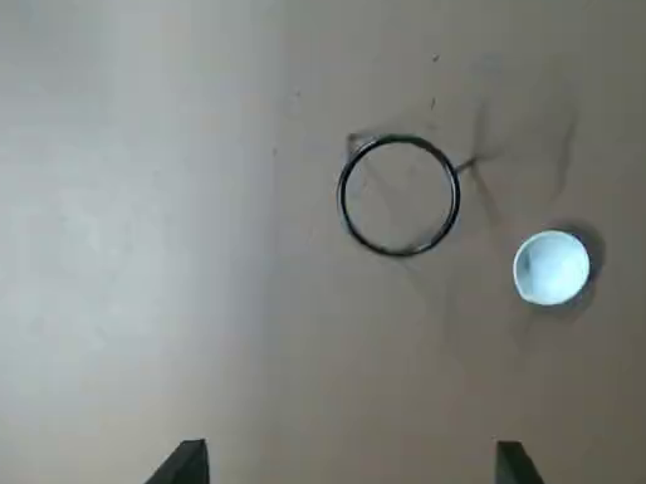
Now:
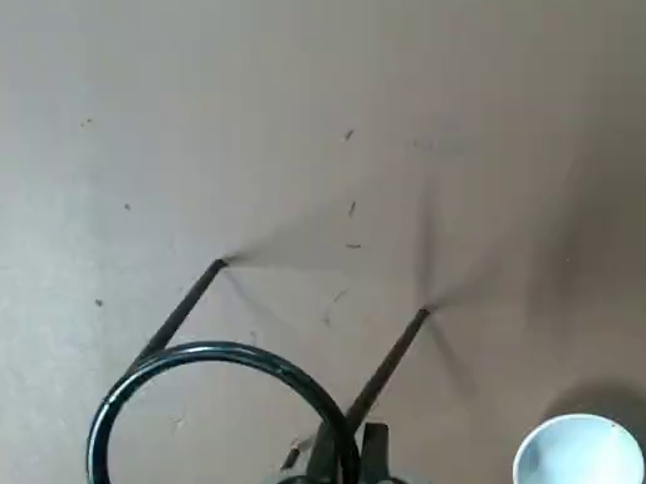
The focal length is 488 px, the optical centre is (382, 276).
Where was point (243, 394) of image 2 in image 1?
[357, 214]
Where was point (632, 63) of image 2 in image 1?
[599, 27]
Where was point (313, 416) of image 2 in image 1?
[398, 230]
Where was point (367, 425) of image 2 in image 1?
on the gripper
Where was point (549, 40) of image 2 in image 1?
[554, 12]
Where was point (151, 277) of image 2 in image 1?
[311, 138]
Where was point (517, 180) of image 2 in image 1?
[529, 92]
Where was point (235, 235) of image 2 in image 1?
[364, 116]
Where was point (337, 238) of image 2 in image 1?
[423, 121]
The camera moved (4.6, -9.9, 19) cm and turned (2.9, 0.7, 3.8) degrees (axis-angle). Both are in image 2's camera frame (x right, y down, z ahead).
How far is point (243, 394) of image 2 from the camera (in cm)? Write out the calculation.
Match in image 1: (357, 214)
Lens distortion: small
With the camera's turn undone = (357, 214) rotated by (-2.9, -0.7, -3.8) degrees = (348, 241)
Parallax in y = 241 − 394 = -153 px
Pixels from centre = 241 − 276 = -35 px
Depth = (focal length × move down − pixels from centre × move ahead) / parallax = (488 × (-9.9) − (-35) × 19) / (-153) = (-4831.2 − (-665)) / (-153) = -4166.2 / (-153) = 27.2 cm
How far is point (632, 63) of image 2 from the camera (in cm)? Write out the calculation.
Match in image 1: (599, 27)
Lens distortion: small
With the camera's turn undone = (599, 27) rotated by (-2.9, -0.7, -3.8) degrees = (571, 45)
Parallax in x = 571 − 632 = -61 px
Pixels from centre = 571 − 382 = 189 px
Depth = (focal length × move right − pixels from centre × move ahead) / parallax = (488 × 4.6 − 189 × 19) / (-61) = (2244.8 − 3591) / (-61) = -1346.2 / (-61) = 22.1 cm
